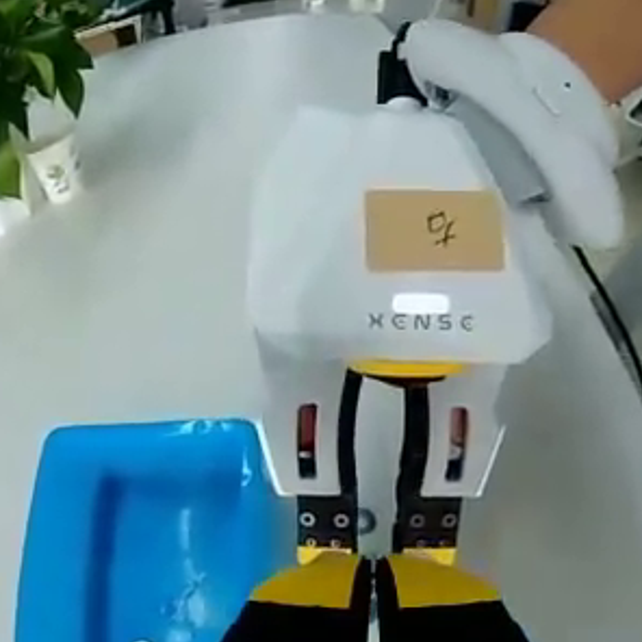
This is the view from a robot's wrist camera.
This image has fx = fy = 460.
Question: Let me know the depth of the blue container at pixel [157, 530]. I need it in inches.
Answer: ~8.6 in.

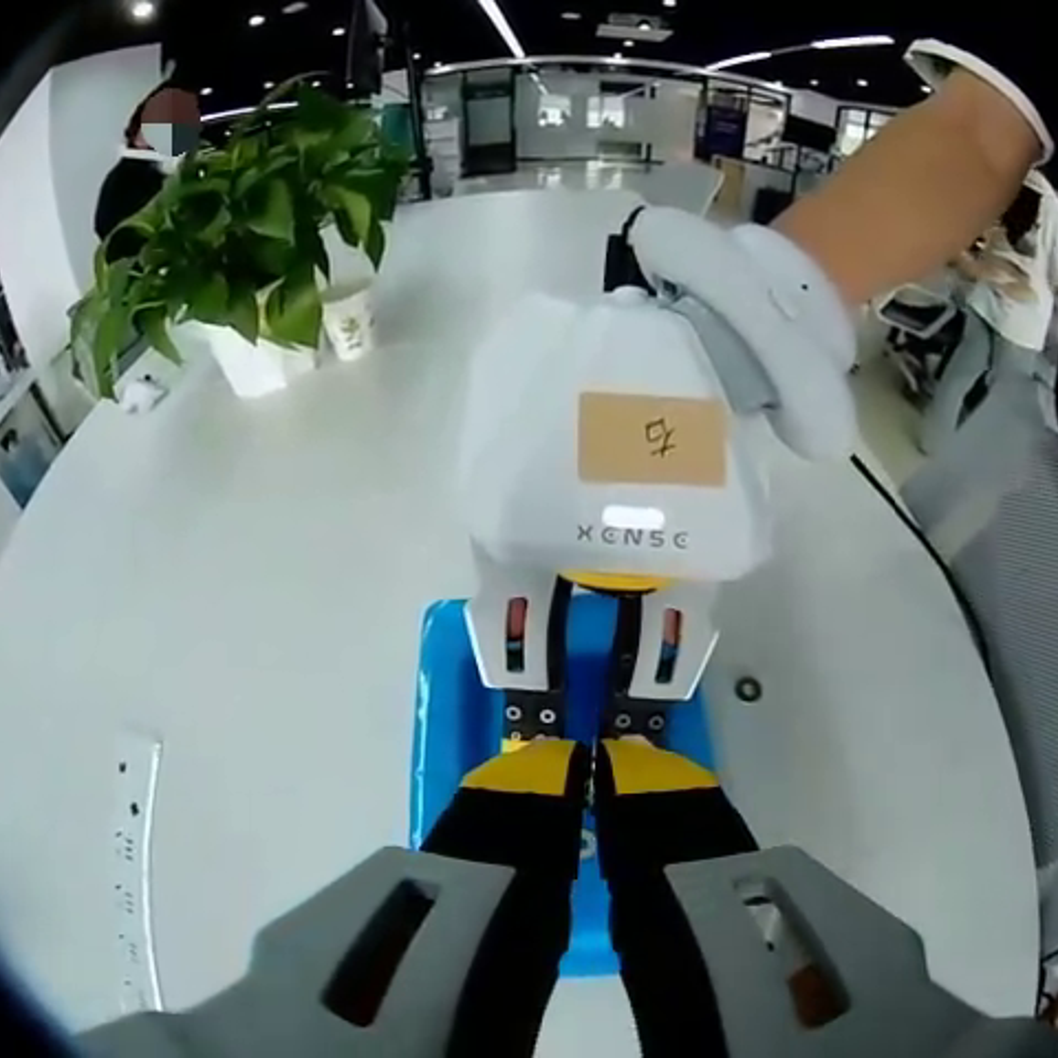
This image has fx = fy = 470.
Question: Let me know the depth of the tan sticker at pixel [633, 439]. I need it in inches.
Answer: ~2.9 in.

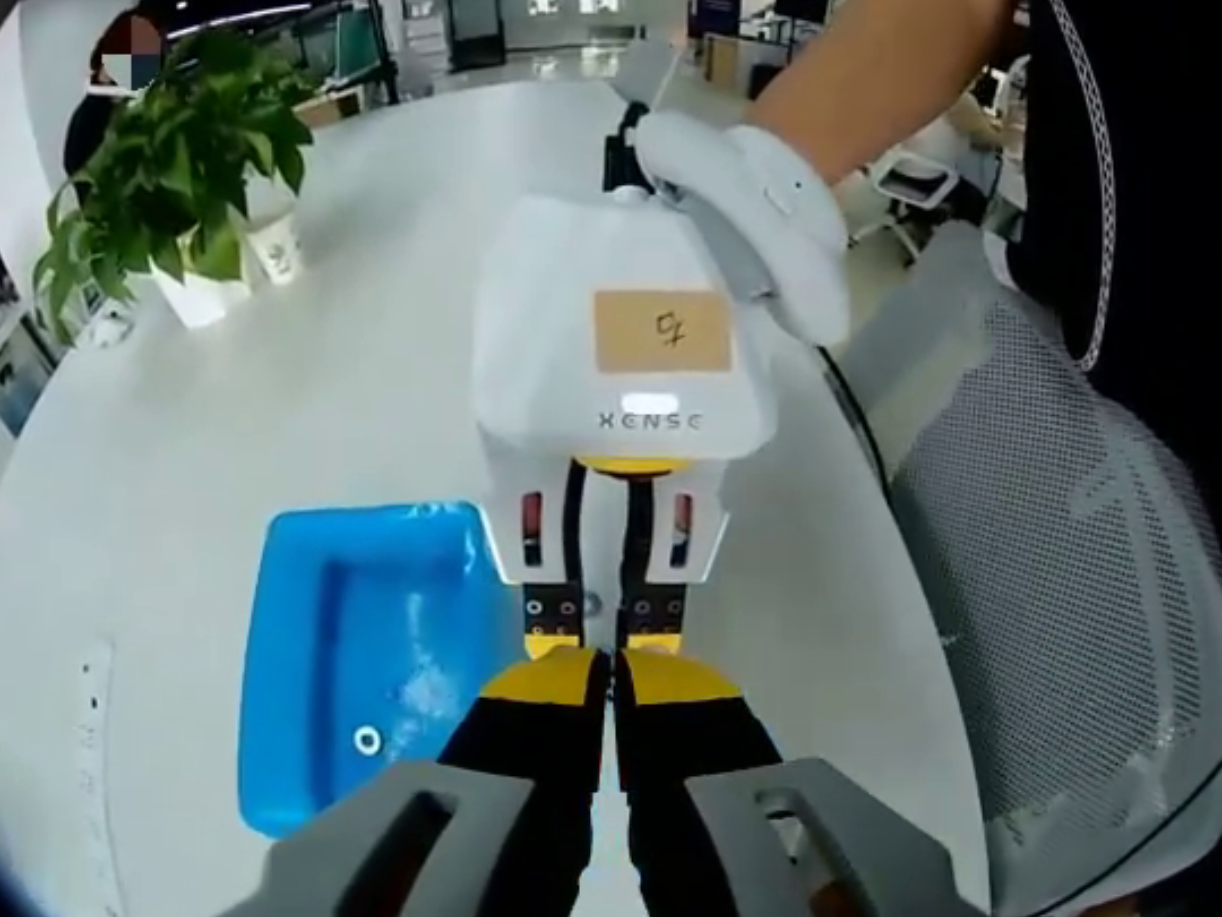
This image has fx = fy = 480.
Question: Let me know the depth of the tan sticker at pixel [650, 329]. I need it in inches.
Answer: ~3.3 in.

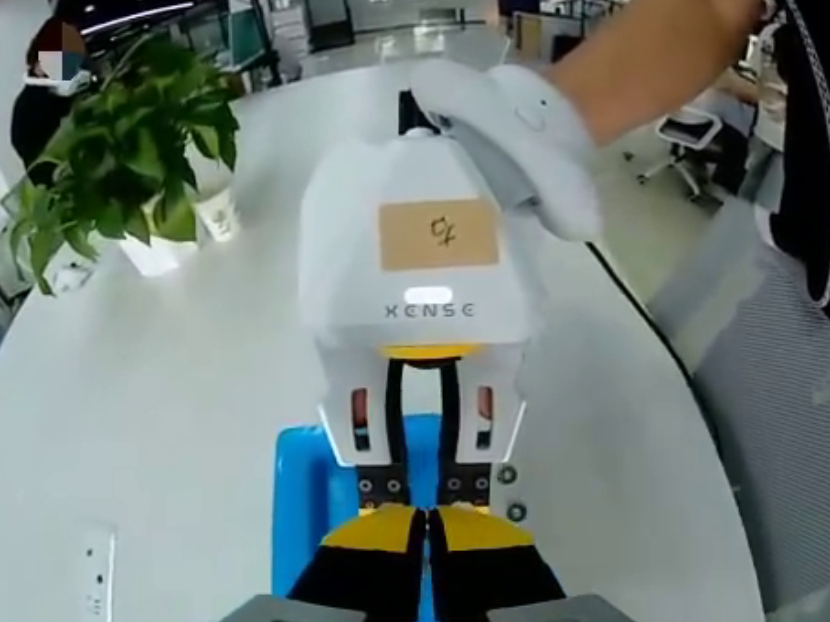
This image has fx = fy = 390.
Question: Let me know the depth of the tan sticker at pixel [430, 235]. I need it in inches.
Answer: ~3.1 in.

